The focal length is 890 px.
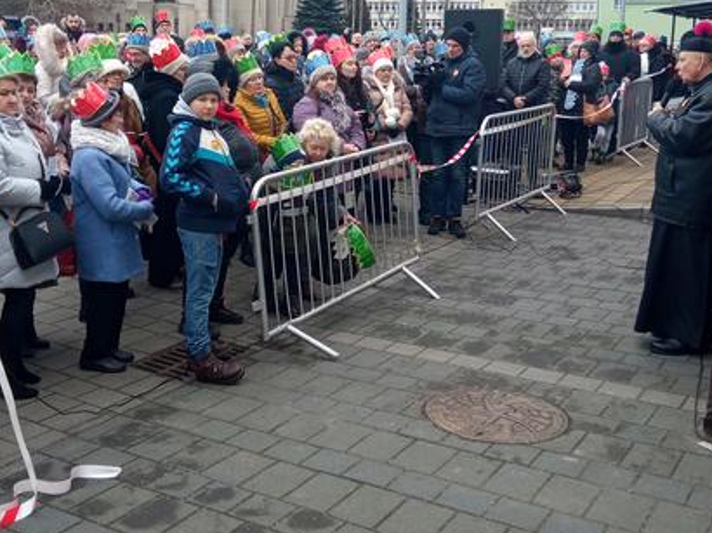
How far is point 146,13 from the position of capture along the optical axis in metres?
69.8

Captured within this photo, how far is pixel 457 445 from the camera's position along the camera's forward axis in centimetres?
476

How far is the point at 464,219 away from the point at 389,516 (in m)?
6.54

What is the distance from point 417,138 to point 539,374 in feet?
16.9

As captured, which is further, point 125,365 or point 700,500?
point 125,365

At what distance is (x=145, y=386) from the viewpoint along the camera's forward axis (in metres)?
5.52

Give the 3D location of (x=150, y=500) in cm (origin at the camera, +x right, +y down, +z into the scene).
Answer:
(-95, 107, 412)

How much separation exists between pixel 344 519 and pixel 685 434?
210 cm

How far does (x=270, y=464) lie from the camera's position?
14.8 ft

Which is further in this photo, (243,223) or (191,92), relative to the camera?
(243,223)

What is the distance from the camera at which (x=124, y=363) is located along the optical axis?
5806mm

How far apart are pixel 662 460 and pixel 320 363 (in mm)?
2218

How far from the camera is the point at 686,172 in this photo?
593 centimetres

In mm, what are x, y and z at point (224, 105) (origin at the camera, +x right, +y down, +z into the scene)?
(-886, -1091, 5898)

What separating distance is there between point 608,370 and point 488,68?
630 centimetres

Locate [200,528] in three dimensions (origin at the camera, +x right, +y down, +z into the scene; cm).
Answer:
(-67, 112, 389)

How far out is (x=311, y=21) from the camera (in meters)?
46.2

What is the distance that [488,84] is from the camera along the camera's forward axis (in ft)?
37.2

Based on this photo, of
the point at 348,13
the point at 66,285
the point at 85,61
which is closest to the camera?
the point at 85,61

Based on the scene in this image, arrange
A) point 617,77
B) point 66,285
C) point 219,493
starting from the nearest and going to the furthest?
point 219,493 → point 66,285 → point 617,77

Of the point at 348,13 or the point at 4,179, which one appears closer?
the point at 4,179

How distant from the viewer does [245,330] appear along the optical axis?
21.6 feet

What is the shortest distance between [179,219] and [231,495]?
196 cm
